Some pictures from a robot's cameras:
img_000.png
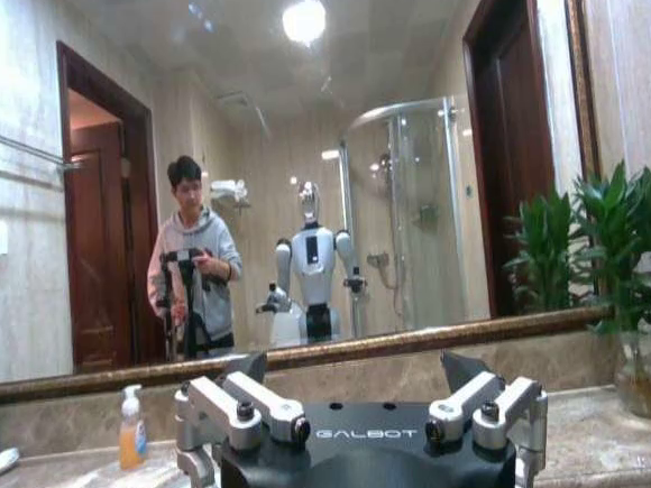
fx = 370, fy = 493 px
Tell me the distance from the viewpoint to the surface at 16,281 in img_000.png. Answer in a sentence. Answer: It's about 1301 mm away.
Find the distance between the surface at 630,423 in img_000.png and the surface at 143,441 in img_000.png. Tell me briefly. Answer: Best guess: 912 mm.
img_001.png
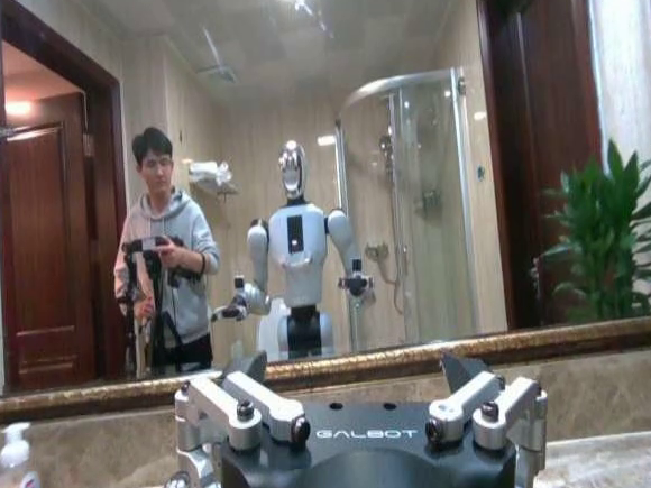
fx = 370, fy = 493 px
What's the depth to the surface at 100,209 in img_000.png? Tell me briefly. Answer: Around 1865 mm.
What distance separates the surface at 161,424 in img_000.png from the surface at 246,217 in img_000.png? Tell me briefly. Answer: Just about 1919 mm.
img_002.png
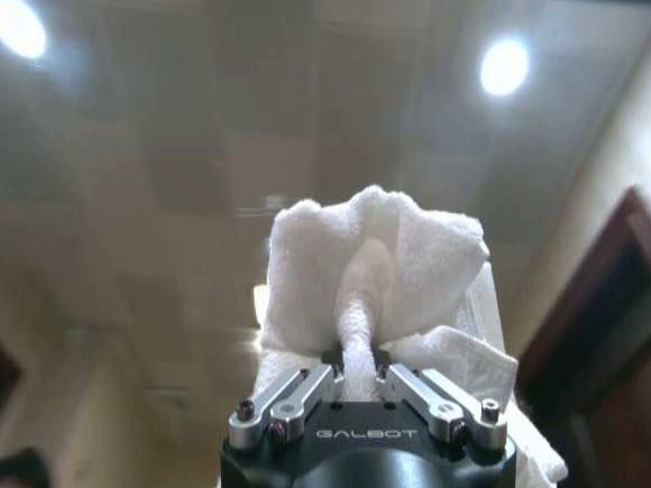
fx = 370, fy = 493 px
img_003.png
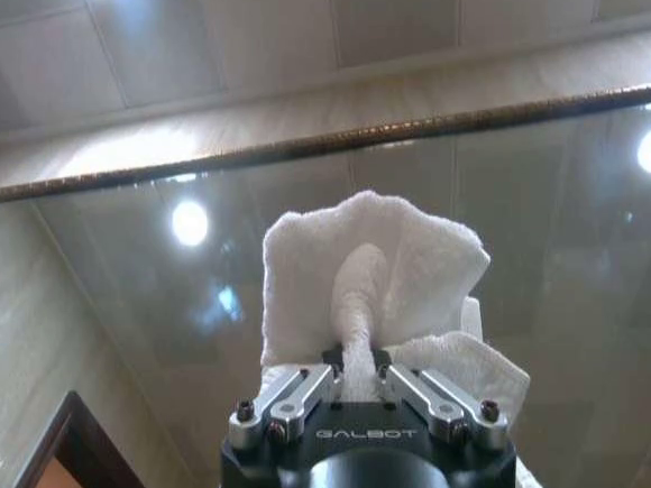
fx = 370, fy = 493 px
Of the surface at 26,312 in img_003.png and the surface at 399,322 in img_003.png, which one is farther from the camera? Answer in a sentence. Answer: The surface at 26,312 in img_003.png is farther.
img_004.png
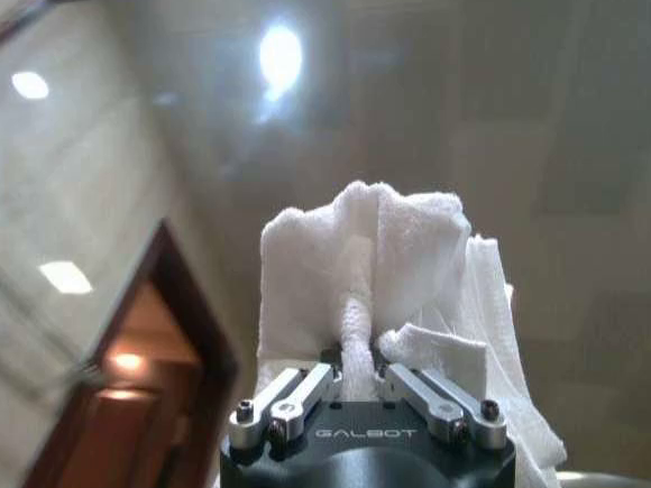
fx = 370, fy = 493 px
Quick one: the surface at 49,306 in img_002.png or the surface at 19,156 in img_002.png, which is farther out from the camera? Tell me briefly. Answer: The surface at 49,306 in img_002.png, by depth.
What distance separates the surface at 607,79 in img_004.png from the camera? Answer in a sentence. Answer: Its depth is about 914 mm.
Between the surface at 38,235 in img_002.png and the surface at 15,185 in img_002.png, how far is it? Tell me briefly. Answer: Straight line: 170 mm.
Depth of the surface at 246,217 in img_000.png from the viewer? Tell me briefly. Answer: 2678 mm.
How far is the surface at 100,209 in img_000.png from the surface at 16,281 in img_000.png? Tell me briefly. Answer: About 612 mm.
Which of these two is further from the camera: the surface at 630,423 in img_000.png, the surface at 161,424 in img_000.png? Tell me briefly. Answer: The surface at 161,424 in img_000.png, I'd say.
